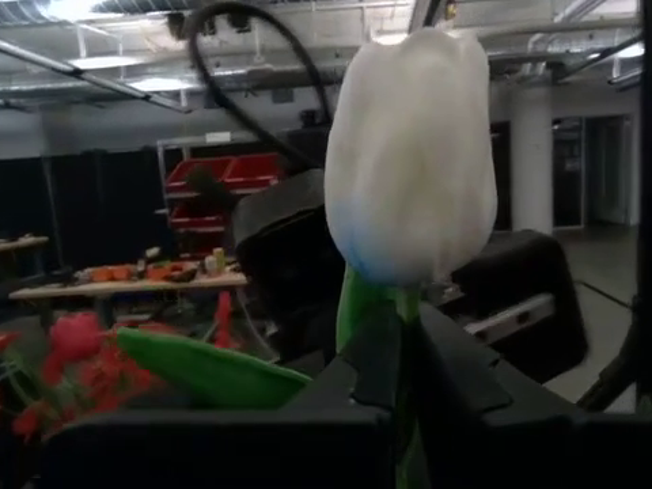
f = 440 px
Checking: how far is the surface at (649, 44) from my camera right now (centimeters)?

45.5 cm

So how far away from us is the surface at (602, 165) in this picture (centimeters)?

504.9 cm

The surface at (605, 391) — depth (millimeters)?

489 mm

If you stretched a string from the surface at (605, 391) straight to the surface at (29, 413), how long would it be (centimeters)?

60.0 cm

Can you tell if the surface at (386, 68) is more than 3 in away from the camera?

yep

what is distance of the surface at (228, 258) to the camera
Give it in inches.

121.6 in

